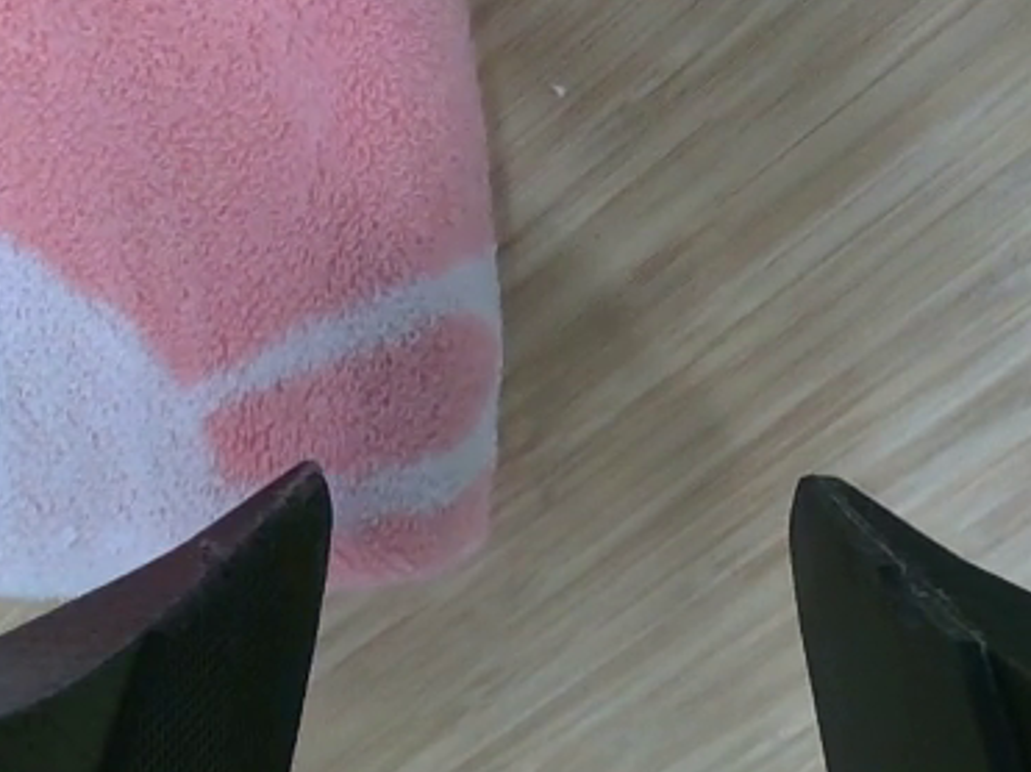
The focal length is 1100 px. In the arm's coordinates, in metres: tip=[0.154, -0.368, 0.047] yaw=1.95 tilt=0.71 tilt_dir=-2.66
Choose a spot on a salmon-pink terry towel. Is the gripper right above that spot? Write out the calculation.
Salmon-pink terry towel: at (101, 223)
Going straight down, the gripper lands at: (590, 444)
Gap right in the image: about -0.072 m
Gap up in the image: about 0.037 m
Image right, in the arm's axes = (cos(yaw), sin(yaw)) = (cos(1.95), sin(1.95)) = (-0.370, 0.929)
Image up, in the arm's axes = (-sin(yaw), cos(yaw)) = (-0.929, -0.370)
Move = gap right * image right + gap up * image up = -0.072 * (-0.370, 0.929) + 0.037 * (-0.929, -0.370) = (-0.008, -0.081) m
Goal = tip + move = (0.154, -0.368) + (-0.008, -0.081) = (0.146, -0.449) m
Distance to move = sqrt((-0.008)^2 + (-0.081)^2) = 0.081 m
Lined up (within 0.02 m)? 0.081 >= 0.02, so no
